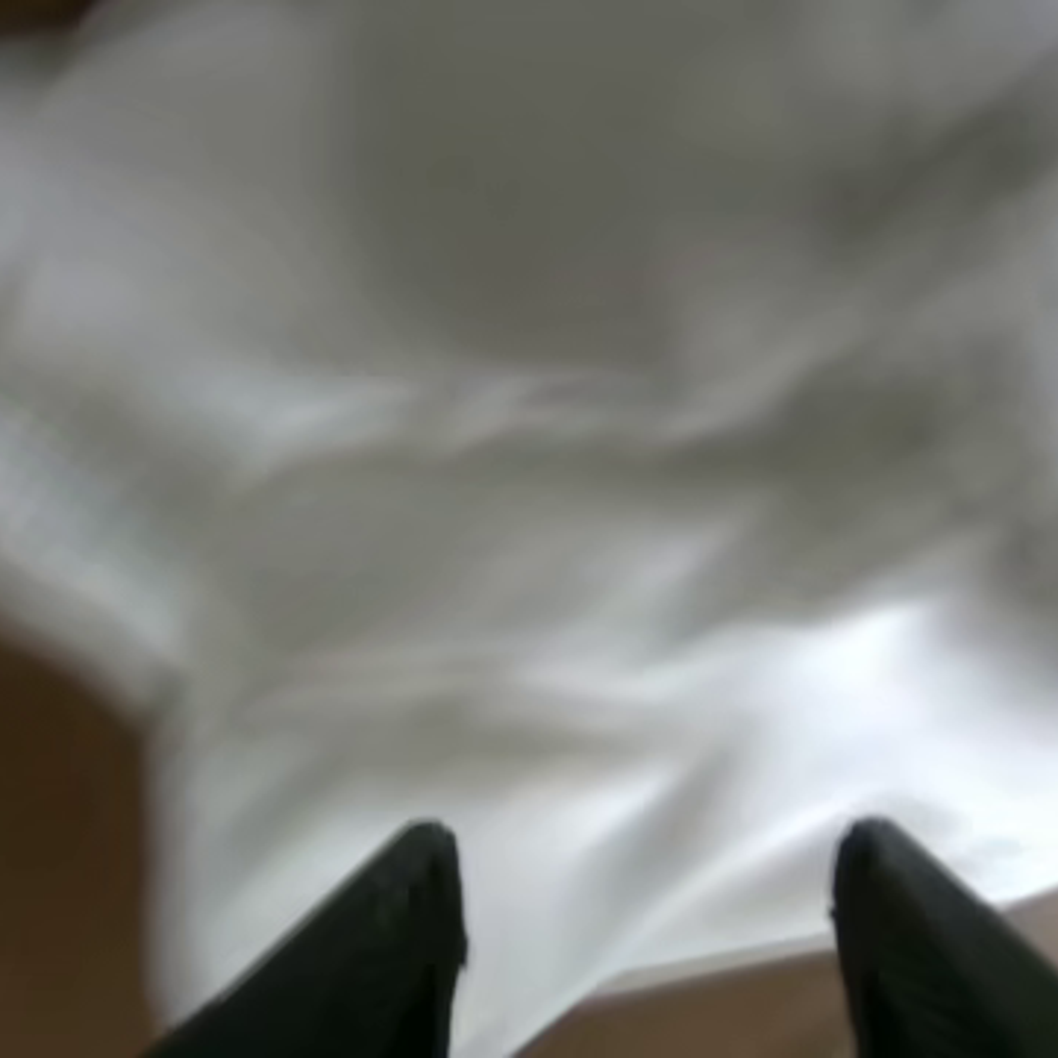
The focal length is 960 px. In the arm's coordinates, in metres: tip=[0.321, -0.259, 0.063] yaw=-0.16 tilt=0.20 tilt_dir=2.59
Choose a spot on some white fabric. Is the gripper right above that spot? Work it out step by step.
White fabric: pixel (692, 427)
Spot straight below the gripper: (723, 577)
Error right in the picture ≈ -0.006 m
Error up in the picture ≈ 0.025 m
Picture right, in the arm's axes = (cos(yaw), sin(yaw)) = (cos(-0.16), sin(-0.16)) = (0.987, -0.159)
Picture up, in the arm's axes = (-sin(yaw), cos(yaw)) = (0.159, 0.987)
Move = error right × picture right + error up × picture up = -0.006 × (0.987, -0.159) + 0.025 × (0.159, 0.987) = (-0.002, 0.026) m
New position = tip + move = (0.321, -0.259) + (-0.002, 0.026) = (0.319, -0.233) m
Distance to move = √((-0.002)² + 0.026²) = 0.026 m
Lined up (within 0.02 m)? 0.026 ≥ 0.02, so no
